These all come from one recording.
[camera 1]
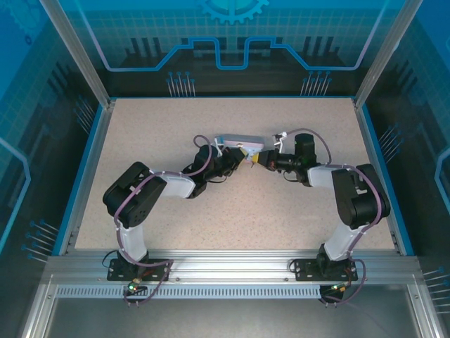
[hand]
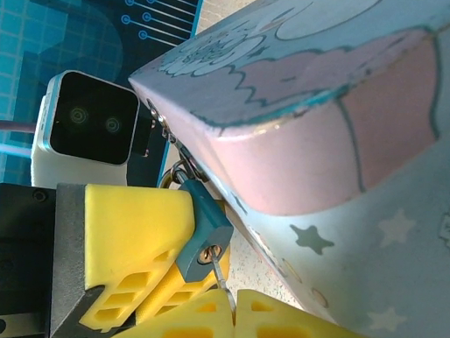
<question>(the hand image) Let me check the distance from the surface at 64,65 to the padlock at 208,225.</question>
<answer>69.8cm.</answer>
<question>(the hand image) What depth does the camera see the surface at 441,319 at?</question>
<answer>6.9cm.</answer>
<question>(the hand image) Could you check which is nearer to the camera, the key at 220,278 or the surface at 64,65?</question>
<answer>The key at 220,278.</answer>
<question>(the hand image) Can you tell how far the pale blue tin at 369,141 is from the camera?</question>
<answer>4.7cm.</answer>
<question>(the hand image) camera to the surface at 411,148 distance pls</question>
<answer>5.0cm.</answer>
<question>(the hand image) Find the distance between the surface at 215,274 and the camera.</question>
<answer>11.3cm.</answer>
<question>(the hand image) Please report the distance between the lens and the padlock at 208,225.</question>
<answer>10.2cm.</answer>
